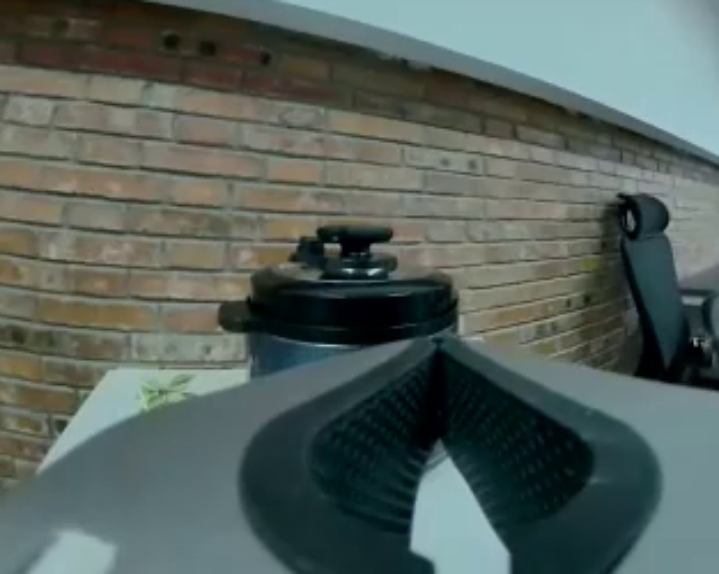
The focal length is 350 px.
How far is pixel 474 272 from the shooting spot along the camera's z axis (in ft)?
2.799

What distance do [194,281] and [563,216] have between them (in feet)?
3.275

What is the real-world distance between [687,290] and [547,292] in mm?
849

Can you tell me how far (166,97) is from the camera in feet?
1.875

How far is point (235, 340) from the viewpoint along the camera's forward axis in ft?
2.285

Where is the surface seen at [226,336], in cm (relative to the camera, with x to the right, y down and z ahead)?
(-25.3, 10.0, 69.0)

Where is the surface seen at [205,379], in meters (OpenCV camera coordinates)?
(-0.277, 0.176, 0.652)

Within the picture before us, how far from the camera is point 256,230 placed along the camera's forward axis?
0.674 m

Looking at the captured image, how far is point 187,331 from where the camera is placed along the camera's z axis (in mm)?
666

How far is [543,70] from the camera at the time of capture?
0.680 m

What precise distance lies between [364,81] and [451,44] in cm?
21.5

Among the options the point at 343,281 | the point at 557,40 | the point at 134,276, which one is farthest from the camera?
the point at 557,40

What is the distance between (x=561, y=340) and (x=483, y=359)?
108.3 cm

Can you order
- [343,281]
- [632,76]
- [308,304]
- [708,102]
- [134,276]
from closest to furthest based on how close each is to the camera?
[308,304]
[343,281]
[134,276]
[632,76]
[708,102]

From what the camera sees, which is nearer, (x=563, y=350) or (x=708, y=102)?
(x=563, y=350)

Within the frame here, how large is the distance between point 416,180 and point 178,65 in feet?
1.853

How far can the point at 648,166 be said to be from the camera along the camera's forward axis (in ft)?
3.640

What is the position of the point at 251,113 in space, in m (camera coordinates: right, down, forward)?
(-0.227, -0.326, 0.627)

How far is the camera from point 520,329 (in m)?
0.935

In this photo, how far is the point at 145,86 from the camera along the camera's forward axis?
55.3cm

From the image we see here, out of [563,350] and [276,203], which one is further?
[563,350]

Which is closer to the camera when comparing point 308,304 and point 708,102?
point 308,304

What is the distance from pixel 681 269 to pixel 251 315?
1.904m
